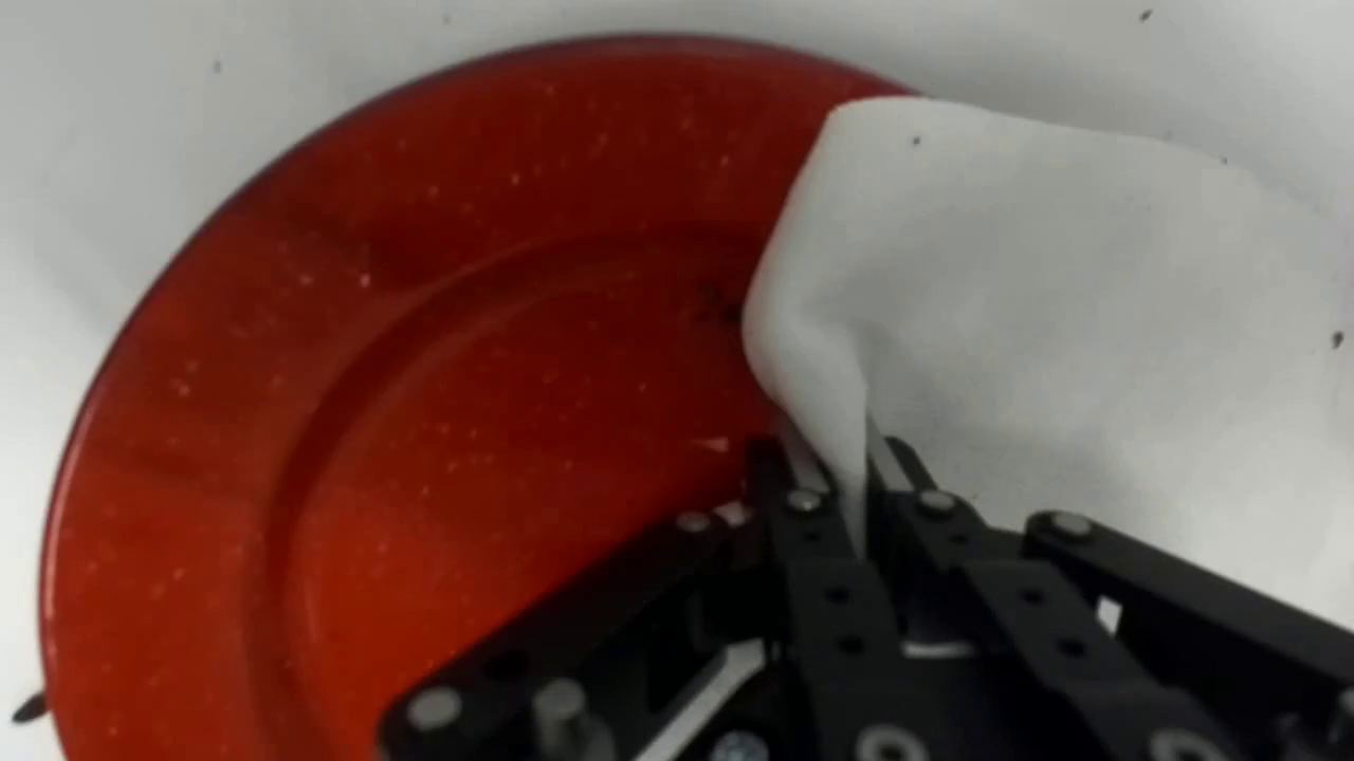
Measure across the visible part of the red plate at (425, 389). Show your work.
True span: about 20.4 cm
Edge pixels: (46, 660), (859, 73)
Span in pixels = sqrt((859 - 46)^2 + (660 - 73)^2) = 1003 px
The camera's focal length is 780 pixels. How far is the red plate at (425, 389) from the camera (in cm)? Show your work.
Depth = focal length * true span / span in pixels = 780 * 20.4 / 1003 = 15.9 cm
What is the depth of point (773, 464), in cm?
15.5
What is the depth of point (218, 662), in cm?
16.2
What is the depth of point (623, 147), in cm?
16.1
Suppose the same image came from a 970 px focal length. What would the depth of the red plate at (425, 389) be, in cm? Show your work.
Depth = focal length * true span / span in pixels = 970 * 20.4 / 1003 = 19.7 cm
